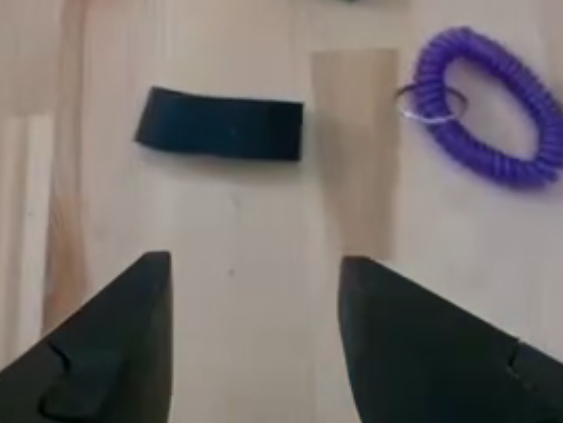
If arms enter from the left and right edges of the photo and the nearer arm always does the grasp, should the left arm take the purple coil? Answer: no
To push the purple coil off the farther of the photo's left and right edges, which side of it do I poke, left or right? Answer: right
